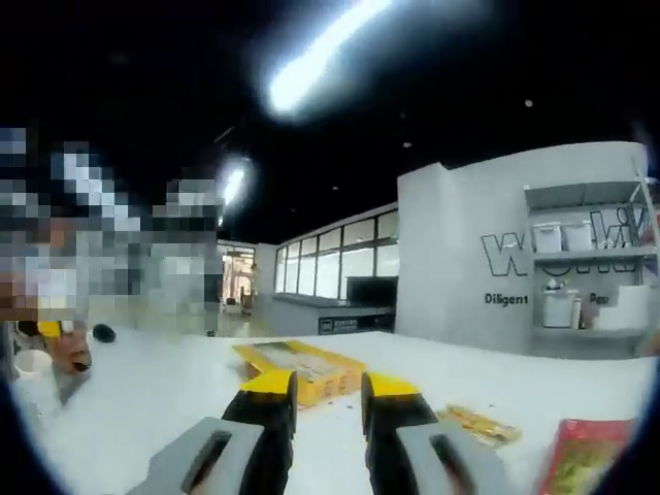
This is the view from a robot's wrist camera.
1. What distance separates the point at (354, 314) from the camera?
Around 101.1 inches.
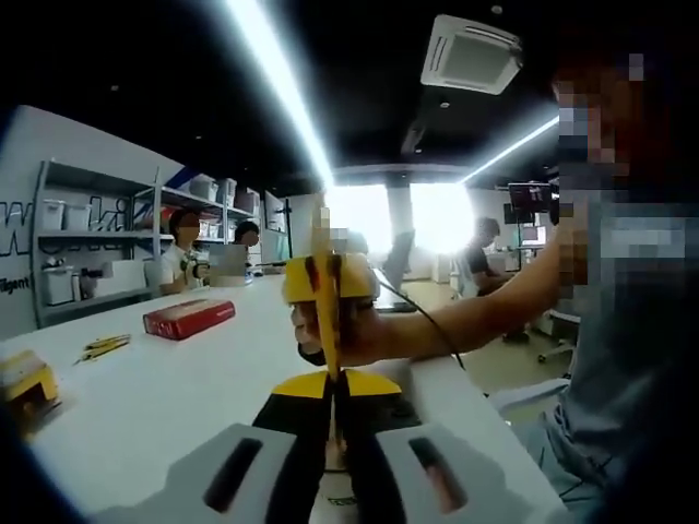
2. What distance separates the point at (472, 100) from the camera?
Around 84.6 inches.
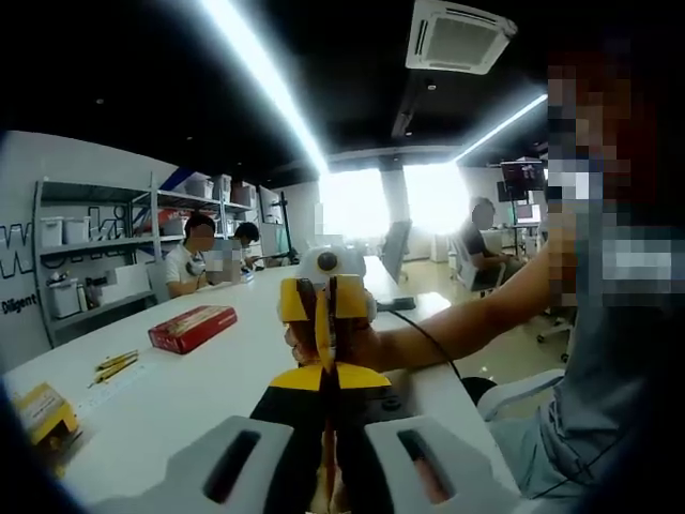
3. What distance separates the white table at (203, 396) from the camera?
Around 10.4 inches.
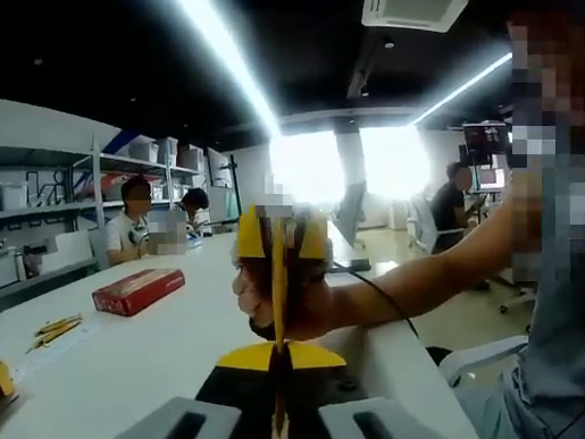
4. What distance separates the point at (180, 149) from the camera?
Around 161.4 inches.
